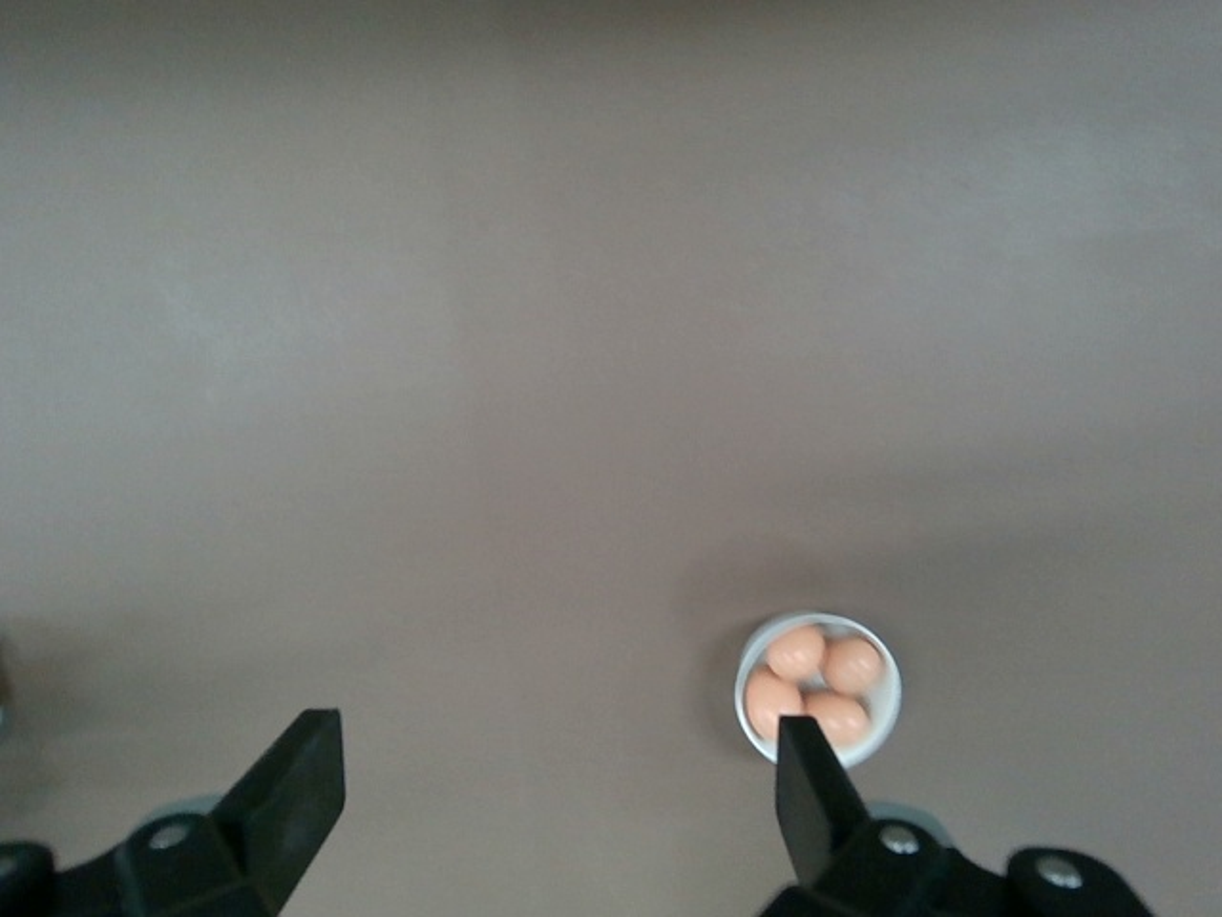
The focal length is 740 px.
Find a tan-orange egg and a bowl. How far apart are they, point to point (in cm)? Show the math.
Tan-orange egg: pixel (850, 663), depth ≈ 53.3 cm
Bowl: pixel (881, 702), depth ≈ 54.6 cm
Difference across the image ≈ 4.2 cm
Depth difference = 54.6 - 53.3 = 1.3 cm
Total distance = √(difference across the image² + depth difference²) = √(4.2² + 1.3²) = 4.4 cm
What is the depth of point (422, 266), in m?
0.531
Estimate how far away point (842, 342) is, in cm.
54.6
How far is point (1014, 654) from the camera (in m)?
0.580
